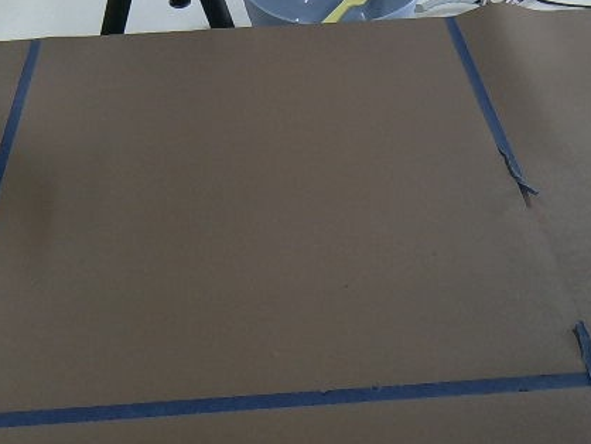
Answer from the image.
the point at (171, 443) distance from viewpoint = 36.6 cm
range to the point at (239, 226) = 47.7 cm
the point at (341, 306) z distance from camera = 43.1 cm
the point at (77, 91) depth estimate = 58.3 cm
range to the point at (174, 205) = 49.2 cm
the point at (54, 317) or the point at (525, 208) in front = the point at (54, 317)
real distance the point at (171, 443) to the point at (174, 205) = 18.8 cm
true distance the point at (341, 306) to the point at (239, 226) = 9.9 cm
